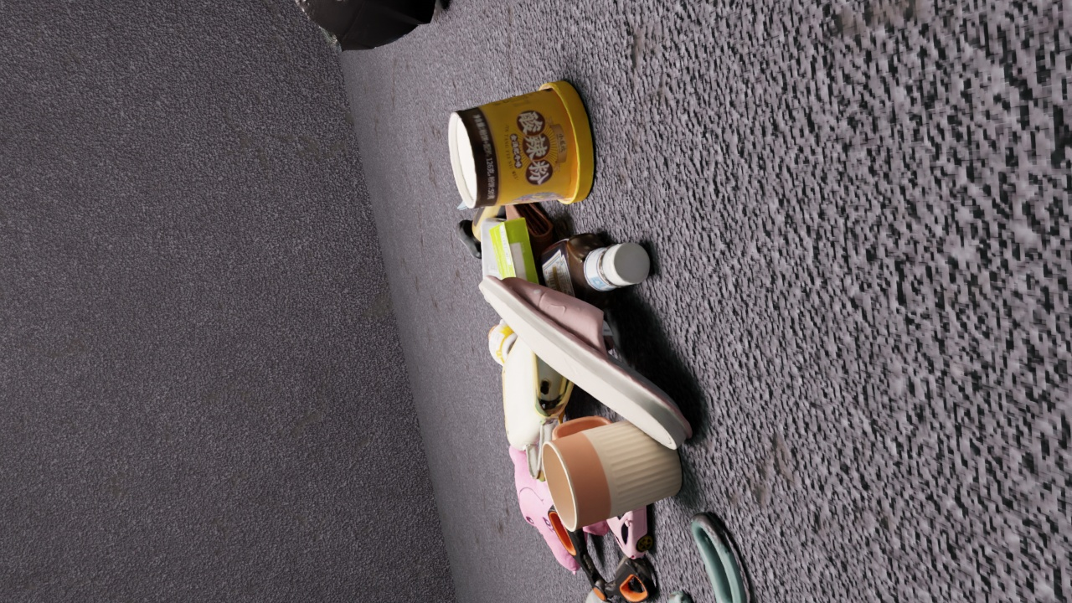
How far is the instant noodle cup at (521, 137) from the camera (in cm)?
74.4
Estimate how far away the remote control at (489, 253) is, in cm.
102.4
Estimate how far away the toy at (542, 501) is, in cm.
97.4
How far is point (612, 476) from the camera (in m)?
0.676
